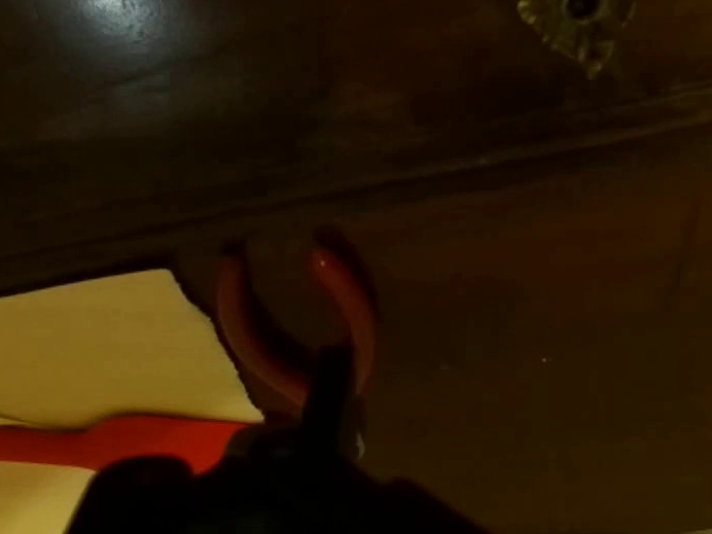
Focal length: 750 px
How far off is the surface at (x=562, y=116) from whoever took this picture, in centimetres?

20.7 cm.

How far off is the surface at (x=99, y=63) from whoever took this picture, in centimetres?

21.5 cm.

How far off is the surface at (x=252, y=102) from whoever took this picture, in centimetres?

21.5 cm.

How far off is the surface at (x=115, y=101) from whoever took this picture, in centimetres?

21.9 cm.

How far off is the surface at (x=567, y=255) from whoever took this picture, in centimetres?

24.0 cm.

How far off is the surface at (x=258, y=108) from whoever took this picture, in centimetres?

21.6 cm.

